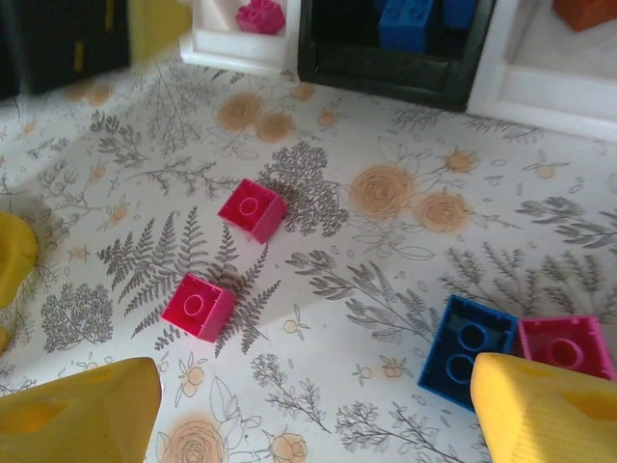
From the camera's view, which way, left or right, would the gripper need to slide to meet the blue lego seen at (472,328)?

right

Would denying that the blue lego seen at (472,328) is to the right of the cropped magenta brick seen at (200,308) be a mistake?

yes

